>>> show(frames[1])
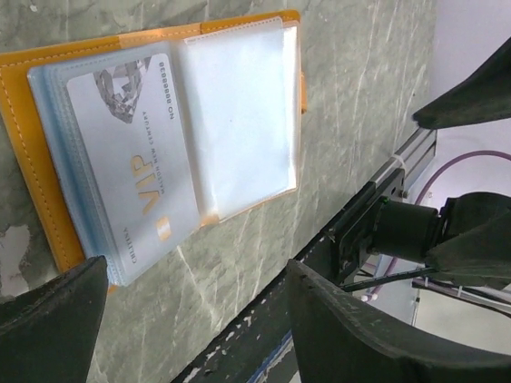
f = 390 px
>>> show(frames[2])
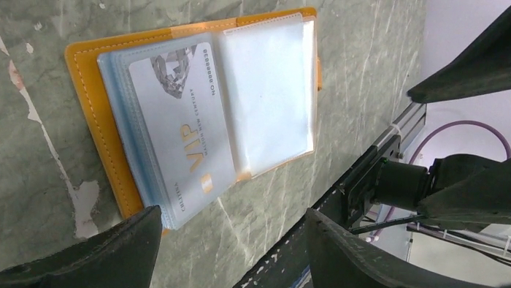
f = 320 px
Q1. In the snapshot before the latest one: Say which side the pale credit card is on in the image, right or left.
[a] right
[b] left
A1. b

